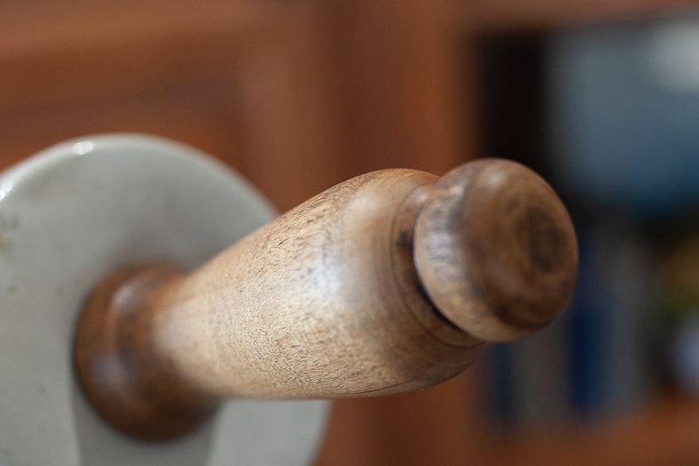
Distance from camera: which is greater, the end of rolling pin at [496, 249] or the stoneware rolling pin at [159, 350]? The stoneware rolling pin.
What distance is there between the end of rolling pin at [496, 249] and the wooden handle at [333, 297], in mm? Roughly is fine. About 28 mm.
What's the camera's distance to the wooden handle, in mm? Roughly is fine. About 203 mm.
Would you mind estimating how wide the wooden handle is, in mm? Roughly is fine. About 31 mm.
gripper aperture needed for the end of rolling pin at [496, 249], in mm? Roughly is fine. About 27 mm.
